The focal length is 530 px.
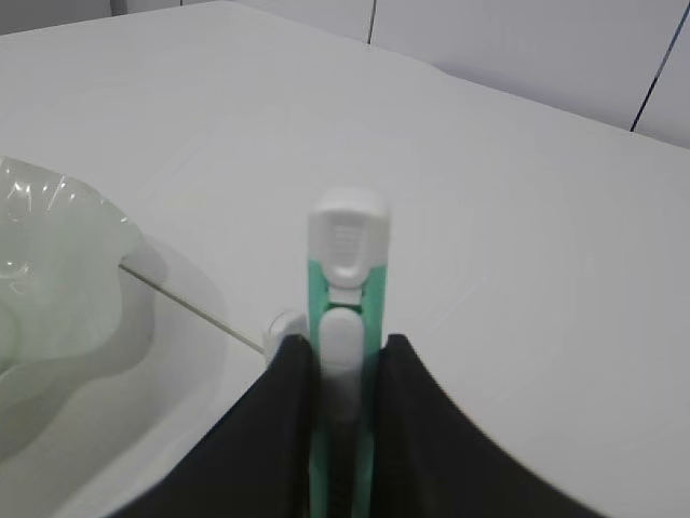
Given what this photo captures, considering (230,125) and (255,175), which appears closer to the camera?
(255,175)

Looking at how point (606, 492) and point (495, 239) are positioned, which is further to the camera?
point (495, 239)

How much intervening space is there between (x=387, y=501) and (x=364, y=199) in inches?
2.30

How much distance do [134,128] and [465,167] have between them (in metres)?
0.32

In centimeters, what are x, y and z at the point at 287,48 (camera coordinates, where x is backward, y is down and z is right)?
(-75.7, -30.4, -8.3)

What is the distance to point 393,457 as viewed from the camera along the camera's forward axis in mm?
93

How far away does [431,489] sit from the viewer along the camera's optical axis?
0.215ft

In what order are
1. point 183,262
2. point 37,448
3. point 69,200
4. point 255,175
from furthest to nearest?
point 255,175 → point 183,262 → point 69,200 → point 37,448

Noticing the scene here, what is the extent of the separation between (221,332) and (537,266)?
24.0 cm

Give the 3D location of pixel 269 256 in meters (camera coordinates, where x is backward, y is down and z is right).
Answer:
(-0.376, -0.002, -0.054)

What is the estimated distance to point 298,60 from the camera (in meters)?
0.72

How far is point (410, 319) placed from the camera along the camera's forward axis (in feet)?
1.12

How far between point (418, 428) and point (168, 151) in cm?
44.8

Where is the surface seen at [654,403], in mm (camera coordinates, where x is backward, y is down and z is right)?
(-312, 83, 179)

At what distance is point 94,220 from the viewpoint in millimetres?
311

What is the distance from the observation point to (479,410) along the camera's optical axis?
0.29m

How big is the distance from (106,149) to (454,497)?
0.48 m

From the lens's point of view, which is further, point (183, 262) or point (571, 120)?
point (571, 120)

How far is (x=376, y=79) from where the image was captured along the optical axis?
27.49 inches

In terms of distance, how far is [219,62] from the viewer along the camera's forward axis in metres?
0.68

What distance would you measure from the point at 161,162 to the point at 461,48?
0.48 metres

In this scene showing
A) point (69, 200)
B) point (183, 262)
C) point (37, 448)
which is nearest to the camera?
point (37, 448)

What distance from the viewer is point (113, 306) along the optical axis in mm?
251
